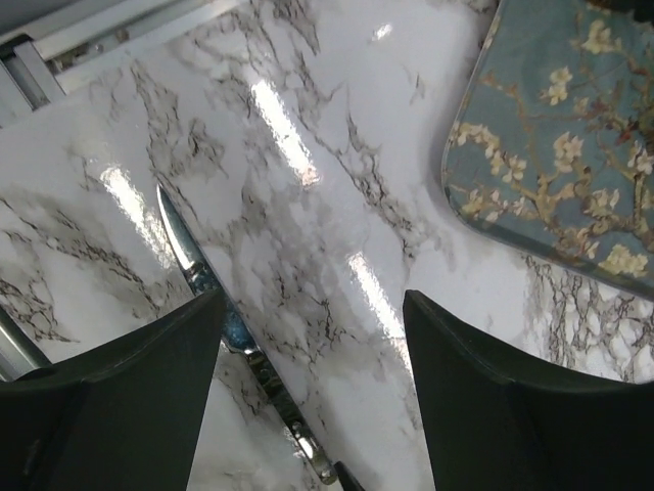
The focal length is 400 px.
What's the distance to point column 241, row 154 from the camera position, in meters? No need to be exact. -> Approximately 0.23 meters.
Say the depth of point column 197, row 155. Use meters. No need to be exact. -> Maybe 0.23 meters.
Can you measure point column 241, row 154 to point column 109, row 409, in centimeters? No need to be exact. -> That's roughly 18 centimeters.
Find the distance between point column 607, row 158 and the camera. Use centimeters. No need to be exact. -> It's 28 centimeters away.
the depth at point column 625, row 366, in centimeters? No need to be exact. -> Point column 625, row 366 sits about 34 centimeters away.
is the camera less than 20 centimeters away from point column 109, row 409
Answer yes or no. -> yes
